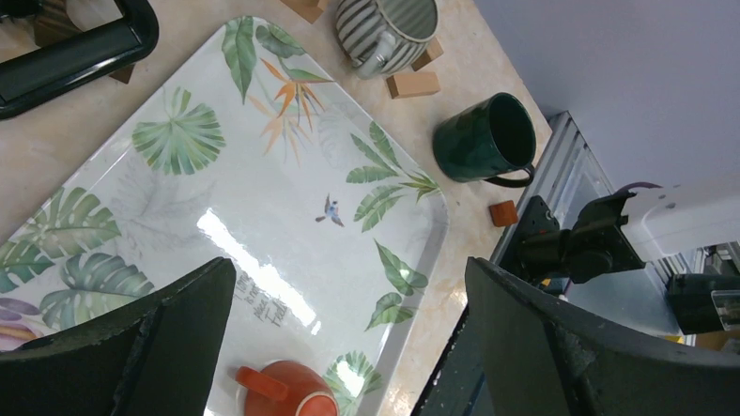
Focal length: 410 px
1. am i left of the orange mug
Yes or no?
No.
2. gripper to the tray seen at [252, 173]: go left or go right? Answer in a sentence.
To grasp the tray, the jaws have to slide left.
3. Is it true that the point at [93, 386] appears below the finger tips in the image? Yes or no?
Yes.
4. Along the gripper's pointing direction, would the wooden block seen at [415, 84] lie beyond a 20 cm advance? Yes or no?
Yes.
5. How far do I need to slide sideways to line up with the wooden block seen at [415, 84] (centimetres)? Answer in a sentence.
I need to move sideways to line up with the wooden block seen at [415, 84], and the move is 7.9 cm right.
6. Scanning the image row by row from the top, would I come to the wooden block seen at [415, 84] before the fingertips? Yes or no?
Yes.
